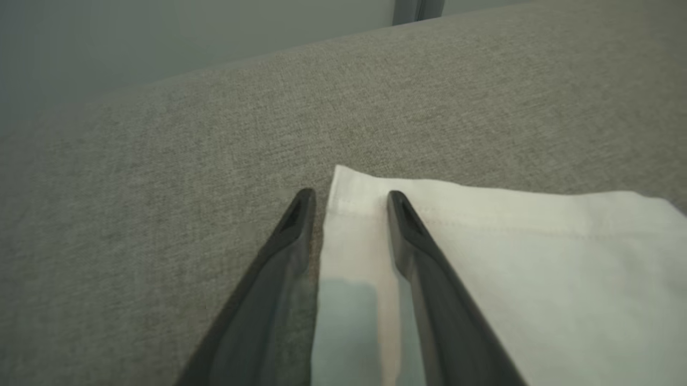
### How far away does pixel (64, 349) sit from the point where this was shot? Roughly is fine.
Measured from the camera, pixel (64, 349) is 7cm away.

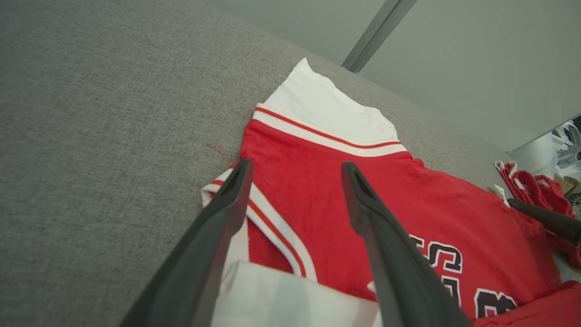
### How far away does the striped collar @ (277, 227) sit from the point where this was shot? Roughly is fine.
Measured from the camera, the striped collar @ (277, 227) is 14cm away.

